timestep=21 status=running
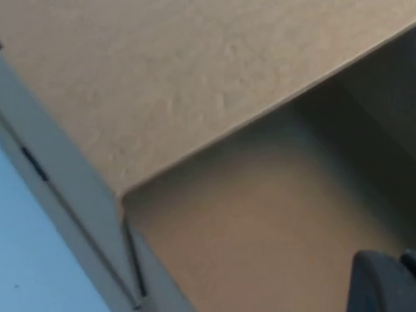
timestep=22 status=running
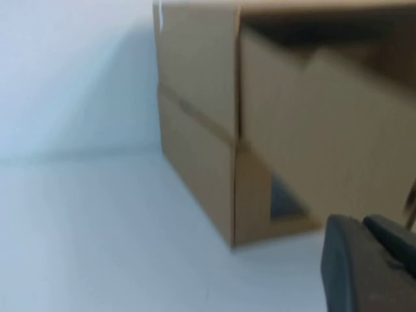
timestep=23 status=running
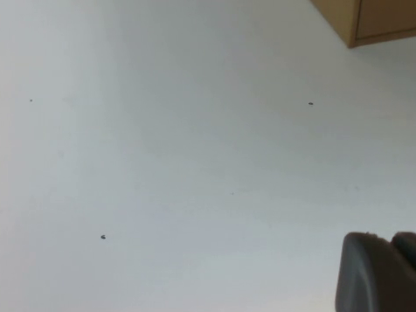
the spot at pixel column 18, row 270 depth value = 27 cm.
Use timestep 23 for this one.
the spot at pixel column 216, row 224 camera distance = 29 cm.
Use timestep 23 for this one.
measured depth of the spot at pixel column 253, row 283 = 26 cm.
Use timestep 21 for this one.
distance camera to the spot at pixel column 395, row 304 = 9 cm.
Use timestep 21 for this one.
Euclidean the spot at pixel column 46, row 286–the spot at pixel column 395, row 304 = 52 cm.
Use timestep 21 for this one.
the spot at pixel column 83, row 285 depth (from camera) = 55 cm.
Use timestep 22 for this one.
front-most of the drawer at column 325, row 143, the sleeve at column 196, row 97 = The drawer.
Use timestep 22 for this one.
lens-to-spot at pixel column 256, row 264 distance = 43 cm.
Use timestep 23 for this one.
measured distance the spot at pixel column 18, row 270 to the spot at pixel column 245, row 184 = 13 cm.
